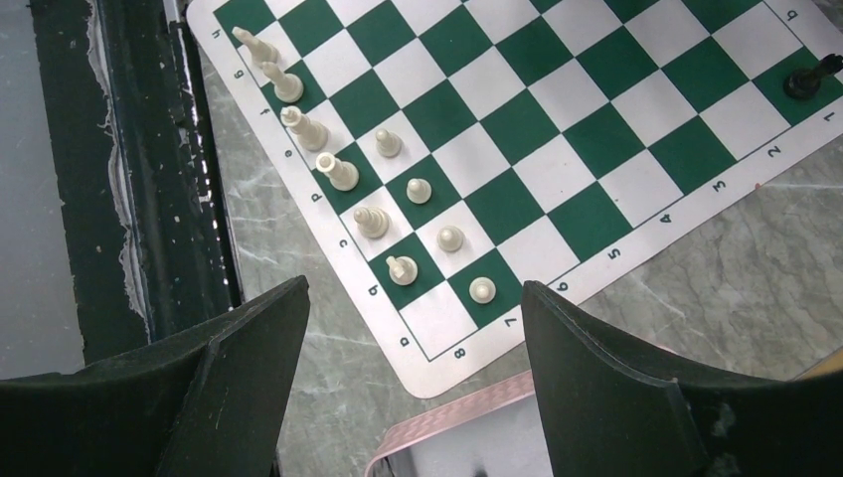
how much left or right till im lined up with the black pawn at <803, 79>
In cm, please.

right 22.2

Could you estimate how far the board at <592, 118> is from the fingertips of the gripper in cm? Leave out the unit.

18.7

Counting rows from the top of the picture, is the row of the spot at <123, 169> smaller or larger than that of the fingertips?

smaller

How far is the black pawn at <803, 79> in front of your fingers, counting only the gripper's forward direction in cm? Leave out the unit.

14.8

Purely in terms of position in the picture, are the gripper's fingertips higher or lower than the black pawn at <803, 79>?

lower

